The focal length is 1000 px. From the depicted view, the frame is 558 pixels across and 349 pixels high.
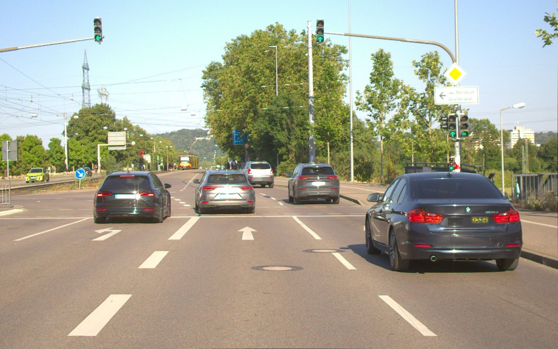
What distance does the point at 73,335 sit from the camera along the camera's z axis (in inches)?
356

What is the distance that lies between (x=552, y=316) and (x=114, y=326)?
4.44 metres

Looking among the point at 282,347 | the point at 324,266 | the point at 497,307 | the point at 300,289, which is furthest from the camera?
the point at 324,266

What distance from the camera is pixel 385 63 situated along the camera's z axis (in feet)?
205

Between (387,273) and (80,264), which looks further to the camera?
(80,264)

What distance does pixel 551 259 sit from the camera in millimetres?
15384

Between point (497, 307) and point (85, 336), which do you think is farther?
point (497, 307)

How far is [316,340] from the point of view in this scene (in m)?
8.81

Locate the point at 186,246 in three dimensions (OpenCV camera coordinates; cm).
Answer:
(-174, 144, 1908)

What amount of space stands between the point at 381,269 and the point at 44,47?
22500 millimetres

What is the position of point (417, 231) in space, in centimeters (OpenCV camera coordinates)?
(187, 80, 1334)

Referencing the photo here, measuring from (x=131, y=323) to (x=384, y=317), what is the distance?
8.36 feet

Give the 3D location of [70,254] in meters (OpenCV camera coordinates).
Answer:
(-3.57, 1.44, 17.18)

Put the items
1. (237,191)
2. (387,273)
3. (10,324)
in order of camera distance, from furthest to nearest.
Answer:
1. (237,191)
2. (387,273)
3. (10,324)

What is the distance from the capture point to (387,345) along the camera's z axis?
339 inches

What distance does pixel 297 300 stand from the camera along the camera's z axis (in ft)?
37.8

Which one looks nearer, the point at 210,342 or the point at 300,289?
the point at 210,342

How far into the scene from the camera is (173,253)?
17511 mm

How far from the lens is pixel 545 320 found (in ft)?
32.8

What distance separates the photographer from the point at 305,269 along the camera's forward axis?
1494cm

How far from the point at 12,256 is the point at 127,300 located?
20.2 feet

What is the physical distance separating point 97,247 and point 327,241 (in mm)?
4691

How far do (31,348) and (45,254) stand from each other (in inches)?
374
